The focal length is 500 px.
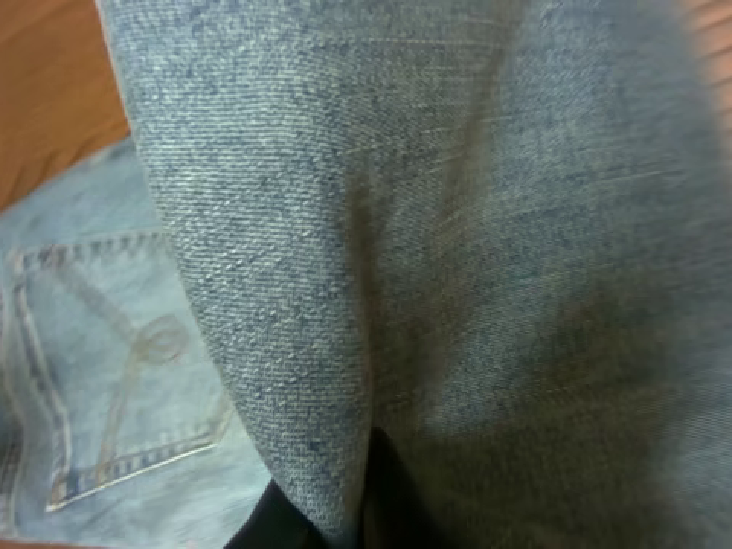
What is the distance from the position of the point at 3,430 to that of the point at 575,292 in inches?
12.47

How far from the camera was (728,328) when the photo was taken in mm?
164

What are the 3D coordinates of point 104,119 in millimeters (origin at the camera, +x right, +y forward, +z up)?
(-153, 280, 91)

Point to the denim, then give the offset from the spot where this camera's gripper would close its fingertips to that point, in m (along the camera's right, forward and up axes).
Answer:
(467, 229), offset (0.042, 0.089, 0.051)

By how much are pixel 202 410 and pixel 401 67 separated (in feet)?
0.60

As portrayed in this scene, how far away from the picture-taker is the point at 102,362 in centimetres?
26.2

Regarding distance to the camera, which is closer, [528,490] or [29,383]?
[528,490]

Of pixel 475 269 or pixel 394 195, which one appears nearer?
pixel 394 195

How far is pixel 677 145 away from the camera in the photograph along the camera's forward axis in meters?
0.17

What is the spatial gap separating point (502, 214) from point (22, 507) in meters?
0.29

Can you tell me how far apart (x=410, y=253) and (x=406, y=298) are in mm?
16

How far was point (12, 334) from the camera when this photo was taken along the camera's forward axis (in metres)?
0.27

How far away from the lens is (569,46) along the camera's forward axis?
0.585 ft

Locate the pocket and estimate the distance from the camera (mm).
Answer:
(118, 366), 261 mm

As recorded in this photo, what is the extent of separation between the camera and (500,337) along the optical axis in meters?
0.18

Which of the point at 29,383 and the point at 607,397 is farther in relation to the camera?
the point at 29,383

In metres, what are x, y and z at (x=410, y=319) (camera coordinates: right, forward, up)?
(0.016, 0.177, -0.016)

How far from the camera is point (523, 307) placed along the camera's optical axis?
0.18 metres

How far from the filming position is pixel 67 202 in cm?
25.1
